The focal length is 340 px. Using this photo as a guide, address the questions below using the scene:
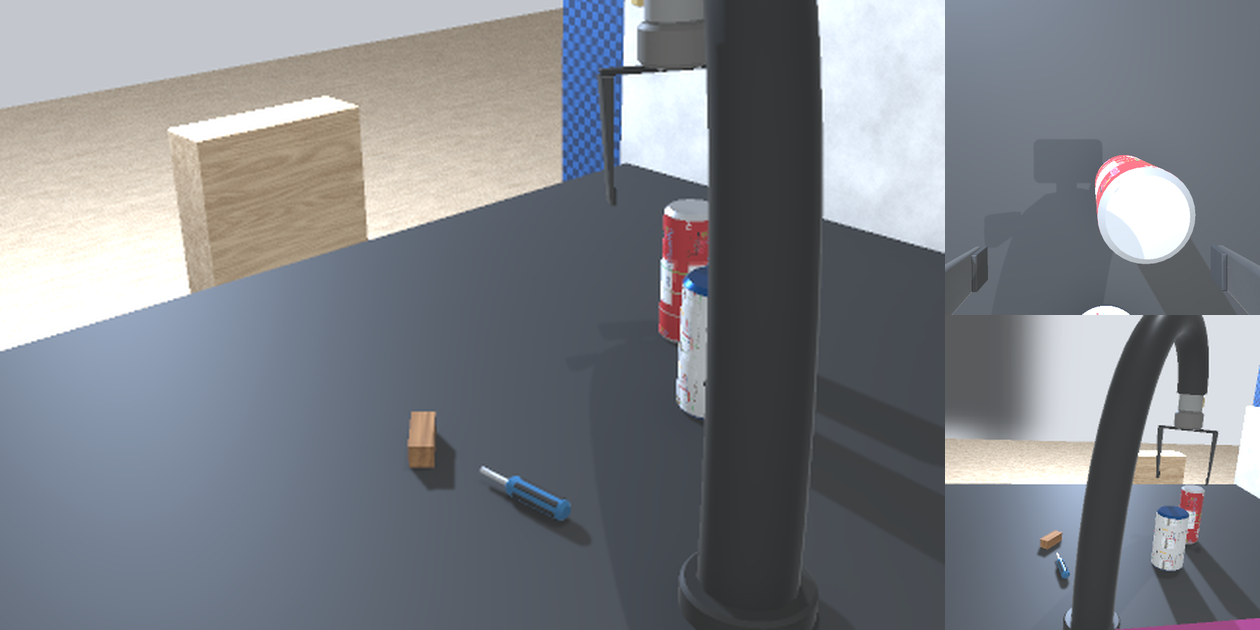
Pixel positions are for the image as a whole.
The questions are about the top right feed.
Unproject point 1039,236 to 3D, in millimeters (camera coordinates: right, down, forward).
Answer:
(-58, 73, 316)

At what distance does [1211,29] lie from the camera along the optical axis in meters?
0.310

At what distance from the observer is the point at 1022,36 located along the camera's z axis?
0.305 metres

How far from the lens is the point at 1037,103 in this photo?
30.9 cm

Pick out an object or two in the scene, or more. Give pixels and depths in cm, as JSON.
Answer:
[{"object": "can", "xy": [1142, 210], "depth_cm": 18.2}]

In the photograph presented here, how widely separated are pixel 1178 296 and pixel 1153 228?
0.175 meters

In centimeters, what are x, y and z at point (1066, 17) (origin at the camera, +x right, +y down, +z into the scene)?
(-3.2, -12.5, 30.6)

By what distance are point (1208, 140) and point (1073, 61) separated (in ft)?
0.467

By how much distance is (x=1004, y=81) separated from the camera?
30.7cm

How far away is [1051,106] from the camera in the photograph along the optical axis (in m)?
0.310

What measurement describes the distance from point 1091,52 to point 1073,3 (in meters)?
0.046

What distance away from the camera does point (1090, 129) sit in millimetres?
312

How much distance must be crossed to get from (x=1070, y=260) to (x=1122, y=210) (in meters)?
0.158

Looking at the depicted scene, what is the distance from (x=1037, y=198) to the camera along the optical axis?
1.030ft

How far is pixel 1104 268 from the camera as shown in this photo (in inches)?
12.60
